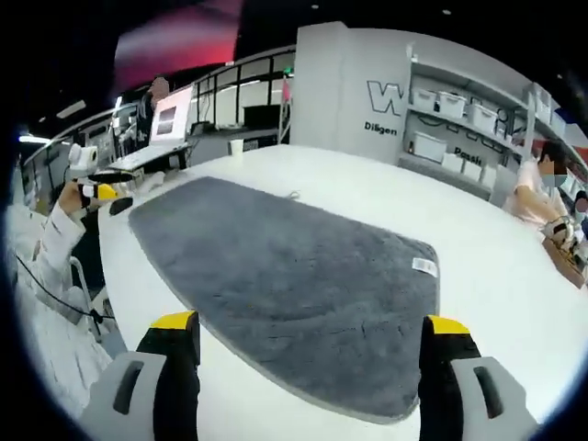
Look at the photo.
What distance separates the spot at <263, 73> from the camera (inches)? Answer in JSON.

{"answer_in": 121.9}

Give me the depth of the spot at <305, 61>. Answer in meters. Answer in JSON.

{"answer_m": 2.113}

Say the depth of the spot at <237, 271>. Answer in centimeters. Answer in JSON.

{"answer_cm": 27.0}

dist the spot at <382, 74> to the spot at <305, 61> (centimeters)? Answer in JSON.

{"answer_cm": 115.5}

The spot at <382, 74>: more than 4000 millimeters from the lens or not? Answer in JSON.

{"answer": false}

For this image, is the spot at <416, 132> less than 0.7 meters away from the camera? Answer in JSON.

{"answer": false}

